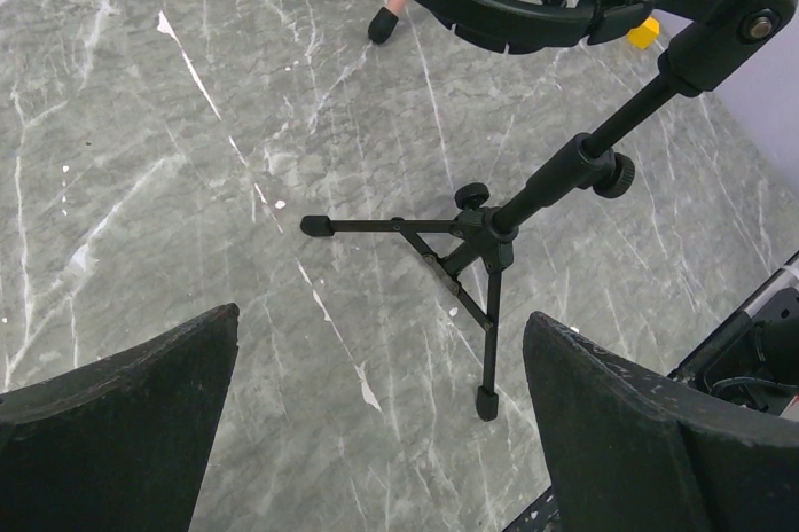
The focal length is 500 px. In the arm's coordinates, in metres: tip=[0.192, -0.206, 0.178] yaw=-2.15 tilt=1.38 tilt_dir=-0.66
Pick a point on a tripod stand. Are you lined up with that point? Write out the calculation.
Tripod stand: pixel (710, 49)
Where the gripper would land if lowered straight down: (279, 410)
Gap right in the image ~ 0.090 m
Gap up in the image ~ 0.085 m
Image right, in the arm's axes = (cos(yaw), sin(yaw)) = (cos(-2.15), sin(-2.15)) = (-0.547, -0.837)
Image up, in the arm's axes = (-sin(yaw), cos(yaw)) = (0.837, -0.547)
Move = gap right * image right + gap up * image up = 0.090 * (-0.547, -0.837) + 0.085 * (0.837, -0.547) = (0.022, -0.122) m
Goal = tip + move = (0.192, -0.206) + (0.022, -0.122) = (0.214, -0.328) m
Length of the move = sqrt(0.022**2 + (-0.122)**2) = 0.124 m
Lined up (within 0.02 m)? 0.124 >= 0.02, so no
